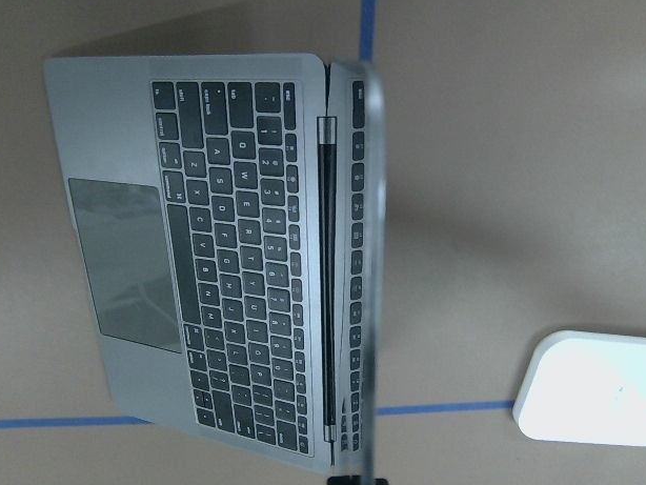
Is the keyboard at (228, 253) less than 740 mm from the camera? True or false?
true
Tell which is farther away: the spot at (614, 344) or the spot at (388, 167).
It's the spot at (614, 344).
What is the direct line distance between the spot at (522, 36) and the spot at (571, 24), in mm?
Estimated: 38 mm.
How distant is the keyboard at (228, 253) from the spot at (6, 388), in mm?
The distance is about 261 mm.
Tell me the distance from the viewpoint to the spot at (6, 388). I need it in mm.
It's roughly 427 mm from the lens.
